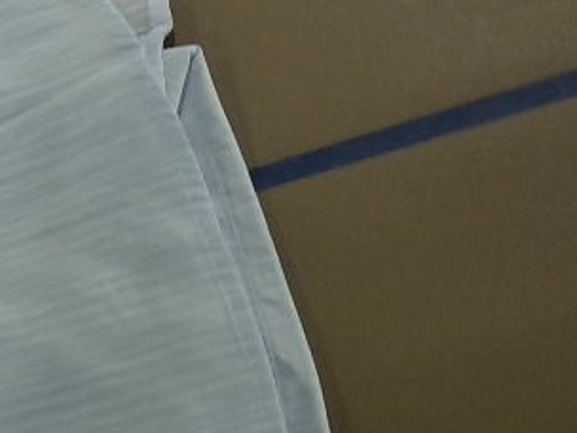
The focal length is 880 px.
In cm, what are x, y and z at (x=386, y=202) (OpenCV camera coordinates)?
(3.4, -0.5, 31.3)

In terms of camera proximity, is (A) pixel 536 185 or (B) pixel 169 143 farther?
(B) pixel 169 143

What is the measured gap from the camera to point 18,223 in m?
0.342

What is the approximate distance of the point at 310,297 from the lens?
1.004 ft

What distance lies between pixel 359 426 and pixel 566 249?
89 millimetres

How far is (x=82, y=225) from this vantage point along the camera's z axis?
0.335 metres

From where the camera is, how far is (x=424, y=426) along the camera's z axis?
0.927 ft

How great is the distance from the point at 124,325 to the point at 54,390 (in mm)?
35

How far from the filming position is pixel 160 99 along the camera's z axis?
0.349 m

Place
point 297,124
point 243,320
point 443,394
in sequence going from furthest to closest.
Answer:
point 297,124, point 243,320, point 443,394

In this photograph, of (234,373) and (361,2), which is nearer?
(234,373)

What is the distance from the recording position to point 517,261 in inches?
11.63

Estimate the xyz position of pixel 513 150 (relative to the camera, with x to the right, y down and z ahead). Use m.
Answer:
(0.077, -0.022, 0.309)

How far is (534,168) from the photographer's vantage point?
0.306m

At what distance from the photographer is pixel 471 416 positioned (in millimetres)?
281

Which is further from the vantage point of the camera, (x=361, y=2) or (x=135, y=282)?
(x=361, y=2)

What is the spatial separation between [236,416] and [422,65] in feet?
0.472

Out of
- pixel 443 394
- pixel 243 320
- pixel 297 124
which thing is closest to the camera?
pixel 443 394

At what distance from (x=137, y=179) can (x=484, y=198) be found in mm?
130

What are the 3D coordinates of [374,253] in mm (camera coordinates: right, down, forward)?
(30, 13, 307)

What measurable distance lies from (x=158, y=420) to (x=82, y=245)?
7.6cm

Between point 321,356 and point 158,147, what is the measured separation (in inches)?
4.18

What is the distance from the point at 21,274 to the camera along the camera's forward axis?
1.093 feet
